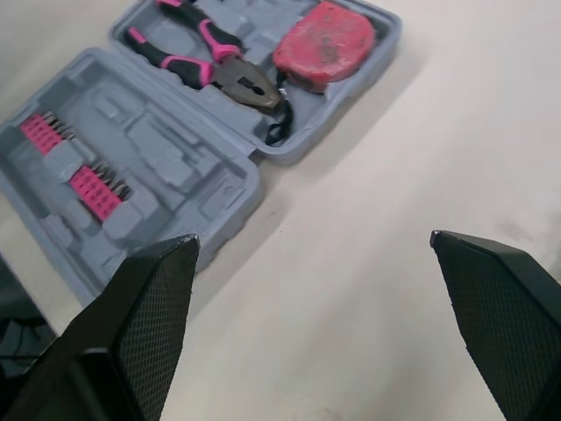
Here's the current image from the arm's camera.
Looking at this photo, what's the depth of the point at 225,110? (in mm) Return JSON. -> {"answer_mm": 217}
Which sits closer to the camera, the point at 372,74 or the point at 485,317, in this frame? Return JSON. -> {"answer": "point at 485,317"}
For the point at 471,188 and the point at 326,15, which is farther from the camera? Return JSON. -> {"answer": "point at 326,15"}
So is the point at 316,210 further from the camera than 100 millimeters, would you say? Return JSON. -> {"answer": true}
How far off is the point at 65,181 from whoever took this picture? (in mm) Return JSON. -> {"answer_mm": 224}
